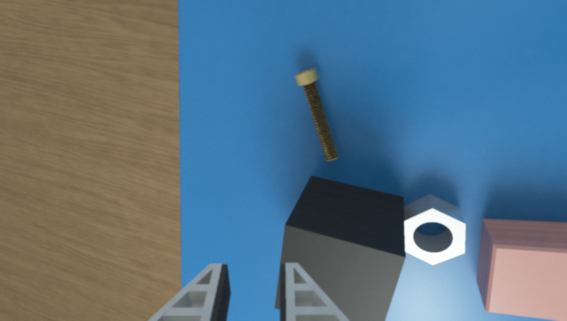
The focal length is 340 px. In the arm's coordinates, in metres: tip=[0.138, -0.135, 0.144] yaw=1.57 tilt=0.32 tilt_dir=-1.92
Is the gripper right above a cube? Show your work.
Cube: pixel (348, 245)
Going straight down, the gripper lands at: (319, 158)
Offset right in the picture ≈ 0.026 m
Offset up in the picture ≈ -0.018 m
Picture right, in the arm's axes = (cos(yaw), sin(yaw)) = (cos(1.57), sin(1.57)) = (0.001, 1.000)
Picture up, in the arm's axes = (-sin(yaw), cos(yaw)) = (-1.000, 0.001)
Move = offset right * picture right + offset up * picture up = 0.026 * (0.001, 1.000) + (-0.018) * (-1.000, 0.001) = (0.018, 0.026) m
Goal = tip + move = (0.138, -0.135) + (0.018, 0.026) = (0.156, -0.109) m
Distance to move = sqrt(0.018^2 + 0.026^2) = 0.032 m
Lined up (within 0.02 m)? 0.032 >= 0.02, so no
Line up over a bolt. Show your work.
Bolt: pixel (317, 112)
Going straight down, the gripper lands at: (319, 158)
Offset right in the picture ≈ 0.000 m
Offset up in the picture ≈ 0.033 m
Picture right, in the arm's axes = (cos(yaw), sin(yaw)) = (cos(1.57), sin(1.57)) = (0.001, 1.000)
Picture up, in the arm's axes = (-sin(yaw), cos(yaw)) = (-1.000, 0.001)
Move = offset right * picture right + offset up * picture up = 0.000 * (0.001, 1.000) + 0.033 * (-1.000, 0.001) = (-0.033, 0.000) m
Goal = tip + move = (0.138, -0.135) + (-0.033, 0.000) = (0.105, -0.135) m
Distance to move = sqrt((-0.033)^2 + 0.000^2) = 0.033 m
Lined up already (within 0.02 m)? 0.033 >= 0.02, so no
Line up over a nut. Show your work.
Nut: pixel (439, 242)
Going straight down, the gripper lands at: (319, 158)
Offset right in the picture ≈ 0.075 m
Offset up in the picture ≈ -0.041 m
Picture right, in the arm's axes = (cos(yaw), sin(yaw)) = (cos(1.57), sin(1.57)) = (0.001, 1.000)
Picture up, in the arm's axes = (-sin(yaw), cos(yaw)) = (-1.000, 0.001)
Move = offset right * picture right + offset up * picture up = 0.075 * (0.001, 1.000) + (-0.041) * (-1.000, 0.001) = (0.041, 0.075) m
Goal = tip + move = (0.138, -0.135) + (0.041, 0.075) = (0.179, -0.060) m
Distance to move = sqrt(0.041^2 + 0.075^2) = 0.085 m
Lined up already (within 0.02 m)? 0.085 >= 0.02, so no
